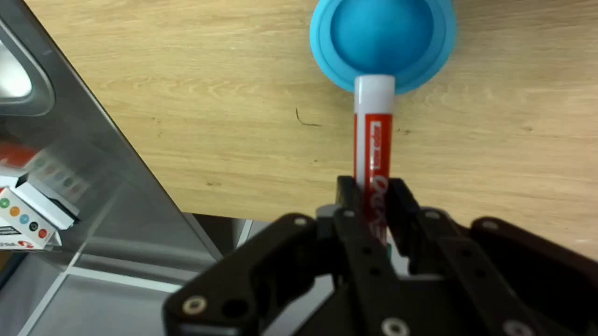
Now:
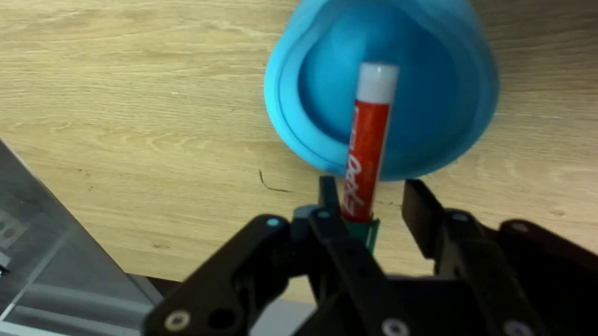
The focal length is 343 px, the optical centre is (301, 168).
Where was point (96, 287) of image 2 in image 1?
[154, 229]
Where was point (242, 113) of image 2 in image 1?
[284, 61]
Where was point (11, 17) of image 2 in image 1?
out of view
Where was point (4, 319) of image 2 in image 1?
[73, 265]
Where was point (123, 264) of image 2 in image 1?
[180, 203]
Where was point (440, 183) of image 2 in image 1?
[435, 109]
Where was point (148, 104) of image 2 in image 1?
[212, 58]
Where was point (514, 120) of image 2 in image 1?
[487, 53]
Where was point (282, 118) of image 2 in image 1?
[320, 53]
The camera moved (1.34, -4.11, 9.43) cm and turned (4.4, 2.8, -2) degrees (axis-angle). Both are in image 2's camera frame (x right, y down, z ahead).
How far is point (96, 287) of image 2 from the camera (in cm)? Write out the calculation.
In image 1: (154, 229)
Lens distortion: small
With the camera's turn undone = (154, 229) rotated by (-4.4, -2.8, 2) degrees = (128, 253)
Disparity in y = 253 - 287 = -34 px
Pixels from centre = 253 - 168 = 85 px
Depth = (focal length × move down - pixels from centre × move ahead) / disparity = (343 × (-4.11) - 85 × 9.43) / (-34) = (-1409.73 - 801.55) / (-34) = -2211.28 / (-34) = 65.0 cm
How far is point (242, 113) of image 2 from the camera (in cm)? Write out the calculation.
In image 1: (284, 61)
Lens distortion: small
With the camera's turn undone = (284, 61) rotated by (-4.4, -2.8, 2) degrees = (271, 88)
Disparity in x = 271 - 242 = 29 px
Pixels from centre = 271 - 301 = -30 px
Depth = (focal length × move right - pixels from centre × move ahead) / disparity = (343 × 1.34 - (-30) × 9.43) / 29 = (459.62 - (-282.9)) / 29 = 742.52 / 29 = 25.6 cm
